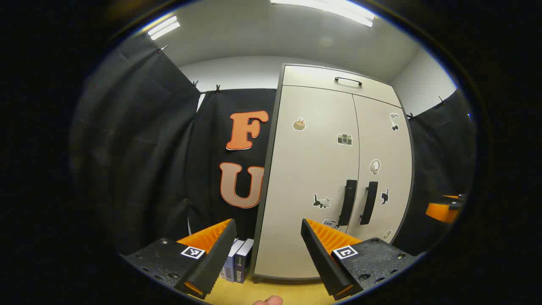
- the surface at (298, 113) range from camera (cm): 40
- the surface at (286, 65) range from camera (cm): 47
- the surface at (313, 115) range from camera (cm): 39
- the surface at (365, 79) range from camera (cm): 38
